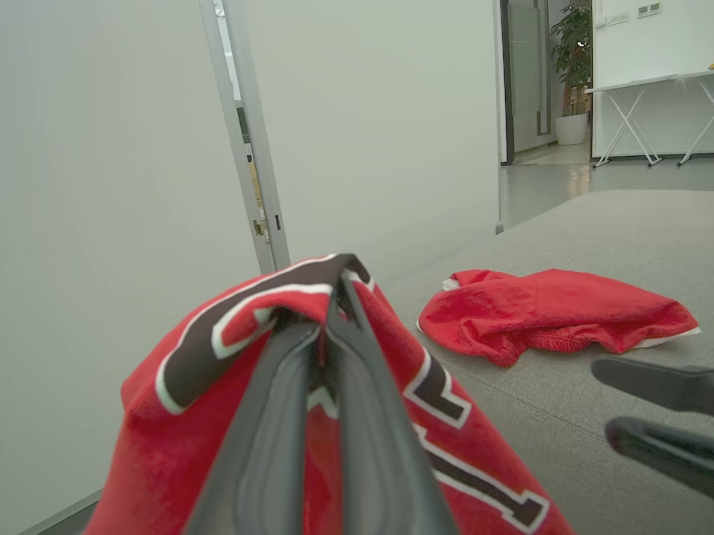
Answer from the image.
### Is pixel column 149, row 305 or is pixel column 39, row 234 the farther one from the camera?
pixel column 149, row 305

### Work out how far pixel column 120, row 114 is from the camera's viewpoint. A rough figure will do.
573 millimetres

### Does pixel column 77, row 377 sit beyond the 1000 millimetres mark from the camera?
nope

